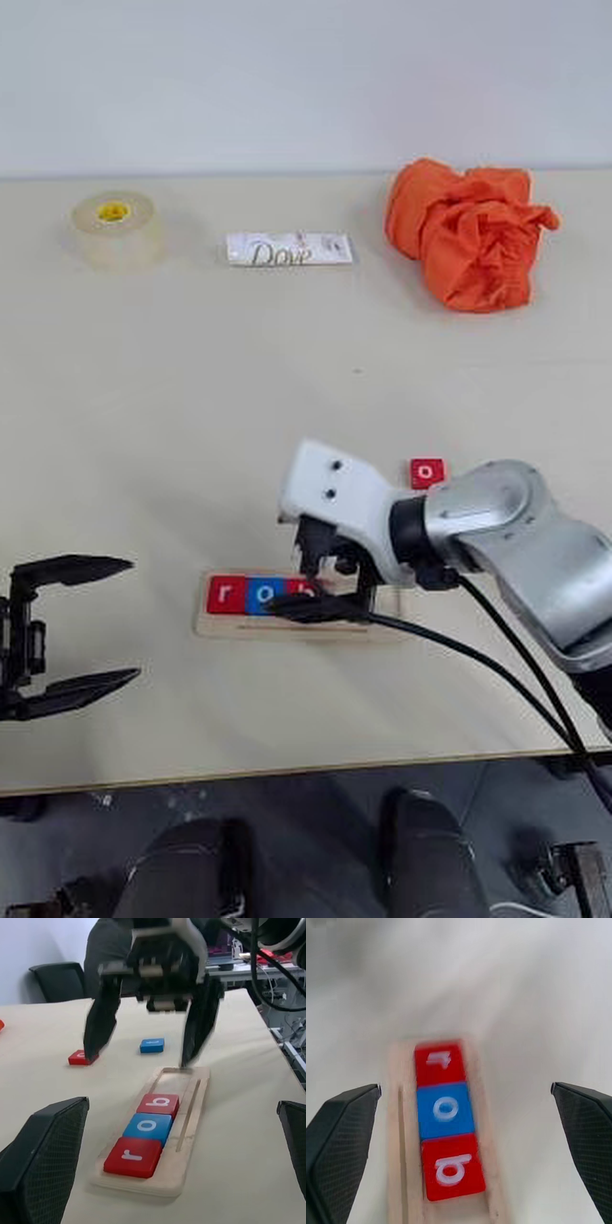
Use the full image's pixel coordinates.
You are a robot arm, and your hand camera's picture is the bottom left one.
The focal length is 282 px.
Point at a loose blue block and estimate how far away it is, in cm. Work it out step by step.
Position in the image: (151, 1046)
Opposite edges: (139, 1046), (163, 1045)
Size in pixels = √((163 − 139)² + (1046 − 1045)²) = 24 px
Actual size ≈ 3.1 cm
Distance from the camera = focal length × actual size ÷ size in pixels = 282 × 3.1 ÷ 24 = 36.4 cm
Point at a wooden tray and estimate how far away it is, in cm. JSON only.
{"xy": [196, 1105], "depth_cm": 22.5}
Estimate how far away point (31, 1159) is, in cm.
6.1
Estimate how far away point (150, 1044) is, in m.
0.359
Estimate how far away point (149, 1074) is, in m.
0.299
